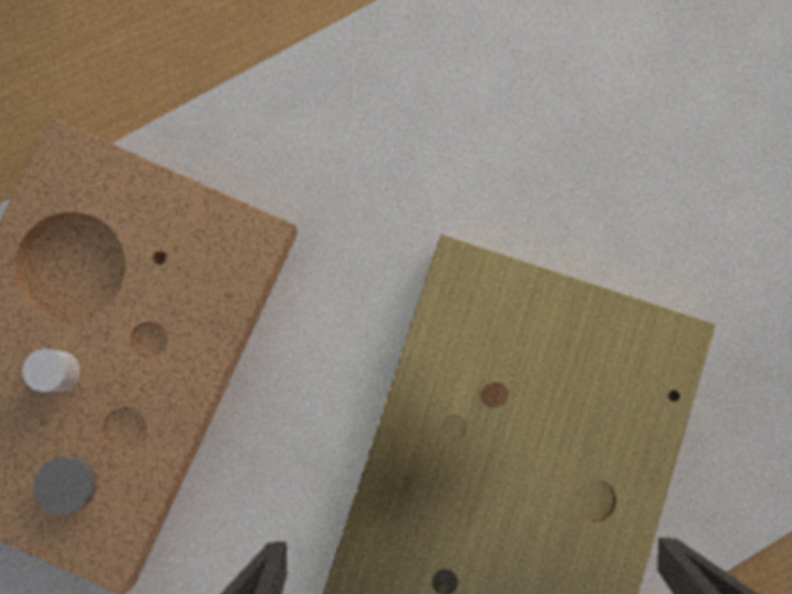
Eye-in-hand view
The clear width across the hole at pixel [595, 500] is 1.6 centimetres.
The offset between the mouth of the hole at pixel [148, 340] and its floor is 0.3 centimetres.
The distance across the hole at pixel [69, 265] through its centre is 4.4 centimetres.
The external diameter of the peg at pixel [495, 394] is 1.0 centimetres.
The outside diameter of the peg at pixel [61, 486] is 2.2 centimetres.
